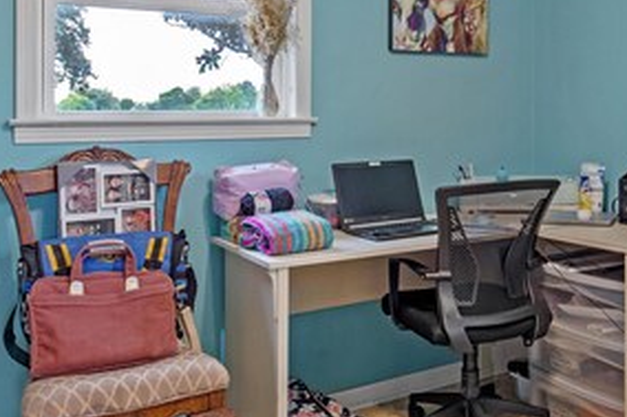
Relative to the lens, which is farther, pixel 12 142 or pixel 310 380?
pixel 310 380

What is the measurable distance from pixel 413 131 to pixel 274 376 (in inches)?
51.5

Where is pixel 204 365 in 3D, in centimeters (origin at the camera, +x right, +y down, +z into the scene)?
(-29, 44, 229)

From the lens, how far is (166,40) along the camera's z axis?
114 inches

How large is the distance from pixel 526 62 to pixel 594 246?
1303 mm

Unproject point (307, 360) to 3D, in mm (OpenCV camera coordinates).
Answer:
(-5, 603, 3157)

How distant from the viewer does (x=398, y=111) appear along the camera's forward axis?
3228mm

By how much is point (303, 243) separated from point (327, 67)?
90cm

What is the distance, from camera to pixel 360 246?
260 cm

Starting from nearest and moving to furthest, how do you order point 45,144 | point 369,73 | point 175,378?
point 175,378 < point 45,144 < point 369,73

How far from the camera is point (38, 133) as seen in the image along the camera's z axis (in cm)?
262

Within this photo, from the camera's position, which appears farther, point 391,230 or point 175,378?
point 391,230

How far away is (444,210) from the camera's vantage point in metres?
2.43

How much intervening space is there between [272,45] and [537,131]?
4.61 ft

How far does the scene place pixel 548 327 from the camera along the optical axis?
269cm

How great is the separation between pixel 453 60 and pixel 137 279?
1.71 meters

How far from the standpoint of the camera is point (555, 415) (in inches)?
112

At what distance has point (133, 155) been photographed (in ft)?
9.03

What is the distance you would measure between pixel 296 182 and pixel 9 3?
44.0 inches

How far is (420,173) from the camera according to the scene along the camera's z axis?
130 inches

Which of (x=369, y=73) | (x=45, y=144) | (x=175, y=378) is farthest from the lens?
(x=369, y=73)

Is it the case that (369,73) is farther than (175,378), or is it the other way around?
(369,73)

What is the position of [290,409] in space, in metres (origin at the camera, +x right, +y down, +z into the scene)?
(-0.06, 0.70, 2.80)
